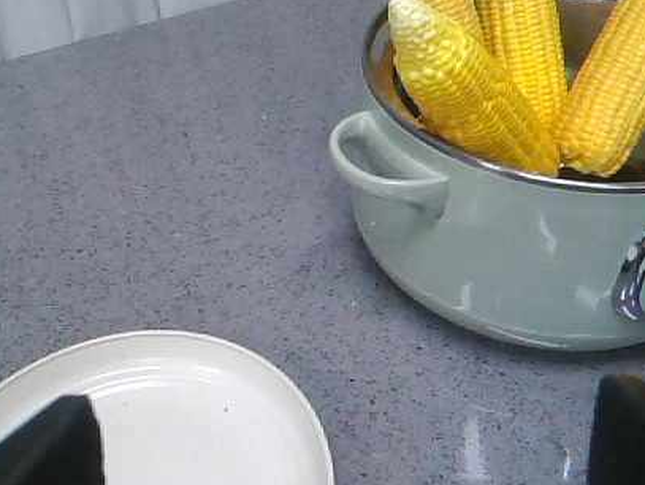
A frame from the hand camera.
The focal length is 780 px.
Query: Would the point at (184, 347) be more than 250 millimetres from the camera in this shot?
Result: Yes.
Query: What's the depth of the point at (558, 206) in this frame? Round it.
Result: Approximately 37 centimetres.
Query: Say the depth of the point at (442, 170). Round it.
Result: Approximately 39 centimetres.
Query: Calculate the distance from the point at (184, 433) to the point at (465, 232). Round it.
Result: Approximately 18 centimetres.
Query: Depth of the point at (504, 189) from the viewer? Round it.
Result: Approximately 37 centimetres.
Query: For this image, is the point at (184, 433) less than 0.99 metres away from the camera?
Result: Yes.
